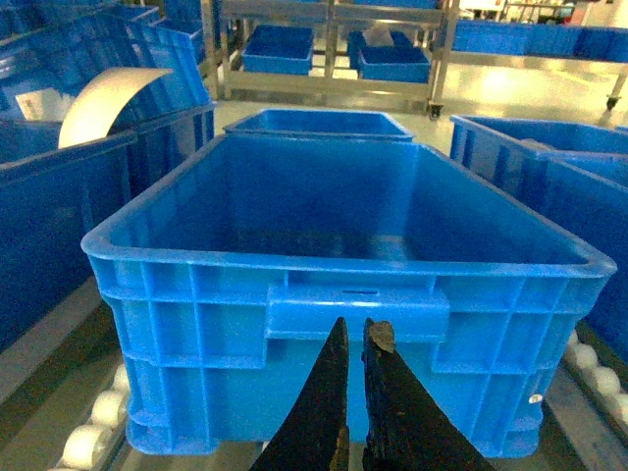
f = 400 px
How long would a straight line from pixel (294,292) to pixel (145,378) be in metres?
0.12 m.
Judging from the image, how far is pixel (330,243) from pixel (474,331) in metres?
0.39 m.
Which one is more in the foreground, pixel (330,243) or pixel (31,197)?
Pixel (31,197).
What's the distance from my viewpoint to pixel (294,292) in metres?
0.22 m.
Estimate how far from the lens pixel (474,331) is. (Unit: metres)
0.25 m.
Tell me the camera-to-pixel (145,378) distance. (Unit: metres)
0.26 m.
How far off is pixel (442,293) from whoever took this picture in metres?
0.23 m.
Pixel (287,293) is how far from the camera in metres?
0.22 m.
